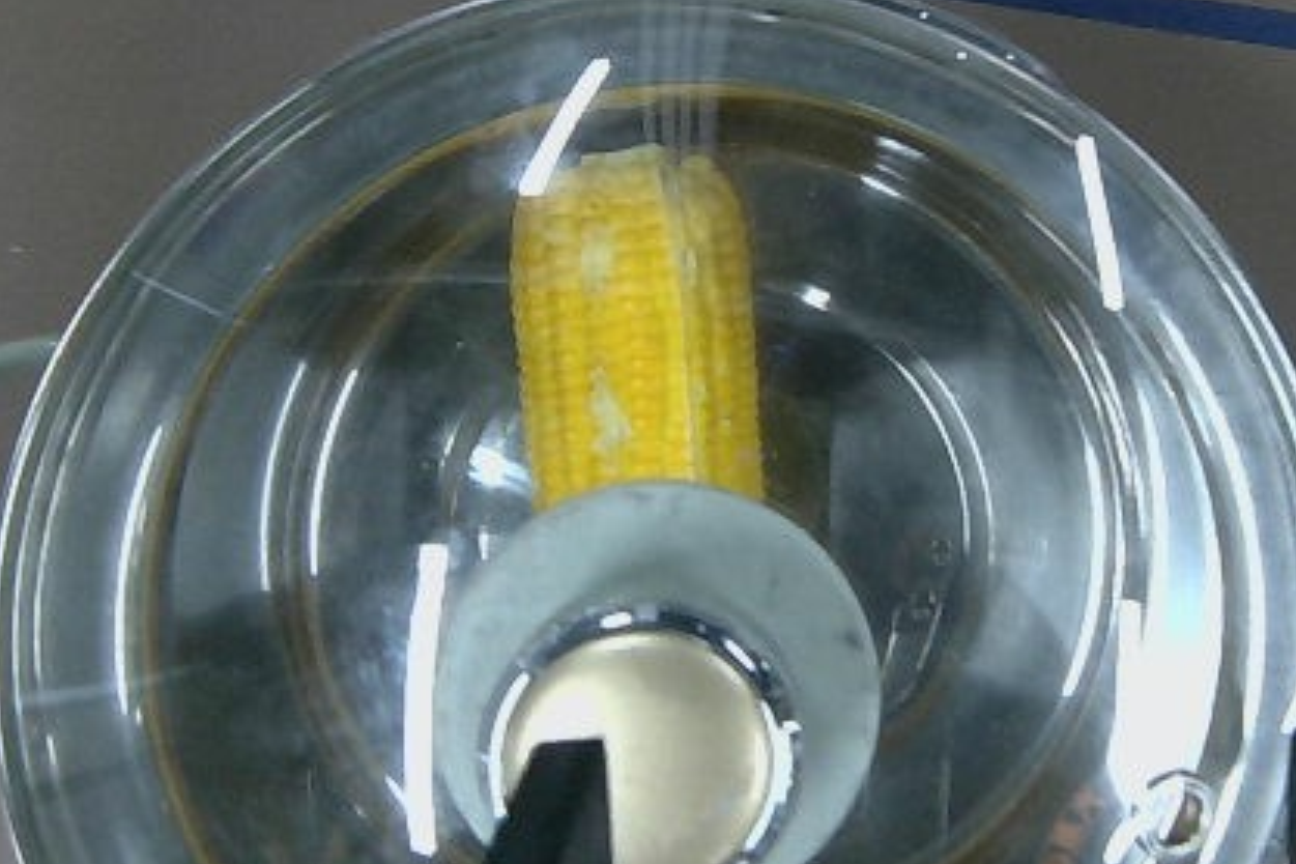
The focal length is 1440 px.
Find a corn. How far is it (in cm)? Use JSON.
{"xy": [635, 346], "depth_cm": 29.1}
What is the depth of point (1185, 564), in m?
0.290
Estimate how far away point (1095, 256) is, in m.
0.268
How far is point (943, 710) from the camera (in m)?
0.338
